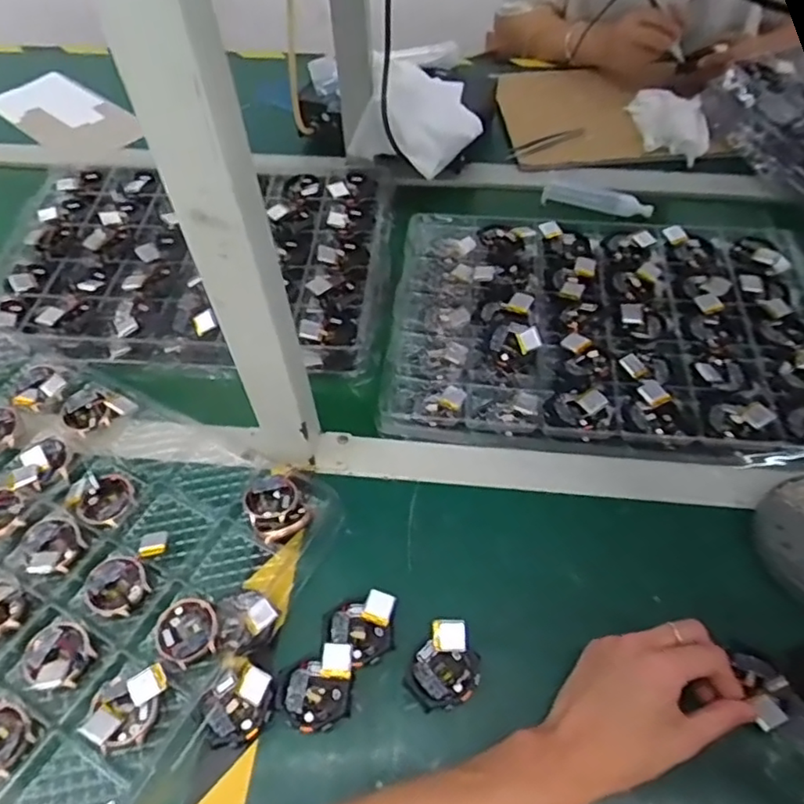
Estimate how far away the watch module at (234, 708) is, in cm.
42.9
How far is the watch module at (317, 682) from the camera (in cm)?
43.5
